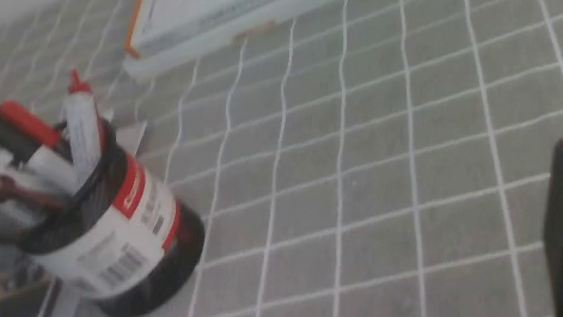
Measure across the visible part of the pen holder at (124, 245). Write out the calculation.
True span ≈ 7.6 cm
Opposite edges: (78, 291), (161, 182)
Apparent span = √((161 - 78)² + (291 - 182)²) = 137 px
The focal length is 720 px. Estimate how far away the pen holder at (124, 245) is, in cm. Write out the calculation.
Distance = focal length · true span / apparent span = 720 · 7.6 / 137 = 39.9 cm
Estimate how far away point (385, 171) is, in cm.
43.0
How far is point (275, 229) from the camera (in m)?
0.438
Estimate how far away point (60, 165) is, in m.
0.436
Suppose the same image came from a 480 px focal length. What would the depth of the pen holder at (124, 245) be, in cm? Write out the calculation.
Distance = focal length · true span / apparent span = 480 · 7.6 / 137 = 26.6 cm
